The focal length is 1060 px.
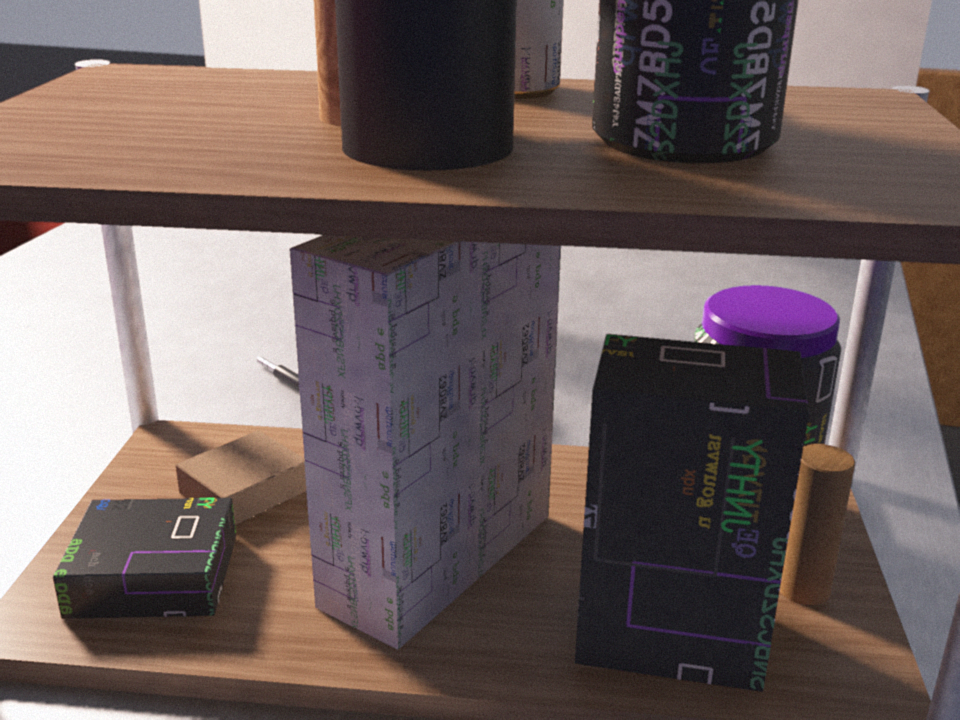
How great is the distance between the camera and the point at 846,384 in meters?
0.704

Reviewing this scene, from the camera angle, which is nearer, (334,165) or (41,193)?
(41,193)

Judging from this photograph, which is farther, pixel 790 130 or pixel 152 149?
pixel 790 130

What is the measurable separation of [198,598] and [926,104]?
1.587ft

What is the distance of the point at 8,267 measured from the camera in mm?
1096

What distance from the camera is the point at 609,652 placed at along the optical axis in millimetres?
545

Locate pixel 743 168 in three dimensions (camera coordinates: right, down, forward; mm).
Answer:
(116, -85, 470)

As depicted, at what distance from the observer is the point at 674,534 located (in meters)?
0.507

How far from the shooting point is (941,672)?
492 mm

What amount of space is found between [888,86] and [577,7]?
39.1 centimetres

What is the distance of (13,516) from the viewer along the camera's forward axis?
696 millimetres

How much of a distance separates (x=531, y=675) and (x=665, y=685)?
0.223ft

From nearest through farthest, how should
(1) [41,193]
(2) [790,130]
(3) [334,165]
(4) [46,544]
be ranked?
(1) [41,193] → (3) [334,165] → (2) [790,130] → (4) [46,544]

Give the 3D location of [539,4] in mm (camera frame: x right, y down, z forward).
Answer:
(32, -190, 568)

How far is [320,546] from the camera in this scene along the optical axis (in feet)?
1.864

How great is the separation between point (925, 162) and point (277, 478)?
416 millimetres

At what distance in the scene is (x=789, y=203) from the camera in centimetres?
42.5
